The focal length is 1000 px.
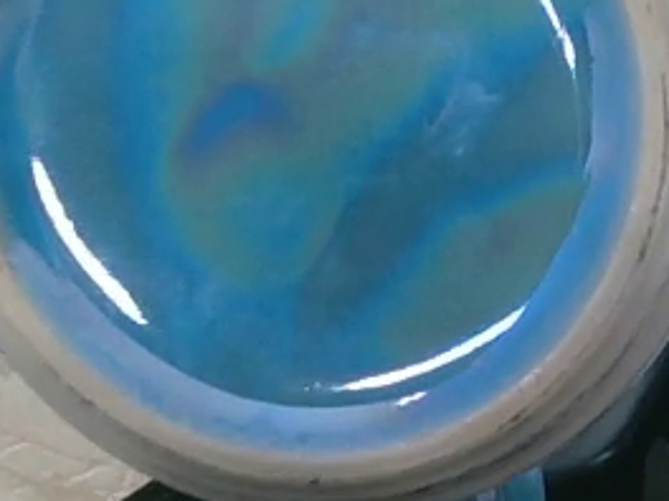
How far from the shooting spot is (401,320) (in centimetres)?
9.4

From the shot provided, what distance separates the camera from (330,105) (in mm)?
94

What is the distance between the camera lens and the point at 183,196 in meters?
0.098

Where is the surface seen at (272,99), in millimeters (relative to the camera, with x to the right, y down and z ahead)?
(-5, -14, 95)

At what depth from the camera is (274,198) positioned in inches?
3.78

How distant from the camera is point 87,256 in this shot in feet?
0.328

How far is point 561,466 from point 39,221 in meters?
0.143

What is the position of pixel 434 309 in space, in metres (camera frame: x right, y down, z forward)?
(0.010, 0.006, 0.094)

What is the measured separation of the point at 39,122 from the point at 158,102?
0.039 feet

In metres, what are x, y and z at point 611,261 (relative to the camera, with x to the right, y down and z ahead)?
(0.026, 0.001, 0.090)

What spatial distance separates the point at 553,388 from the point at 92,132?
0.164 ft

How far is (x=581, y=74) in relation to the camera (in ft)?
0.294

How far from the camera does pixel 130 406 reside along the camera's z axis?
0.100 m

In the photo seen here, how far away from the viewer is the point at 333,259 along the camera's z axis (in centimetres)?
9.5

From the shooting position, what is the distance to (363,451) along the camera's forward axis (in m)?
0.095

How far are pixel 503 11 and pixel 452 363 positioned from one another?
0.032m

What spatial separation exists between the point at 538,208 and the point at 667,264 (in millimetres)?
14

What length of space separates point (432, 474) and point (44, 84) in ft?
0.171
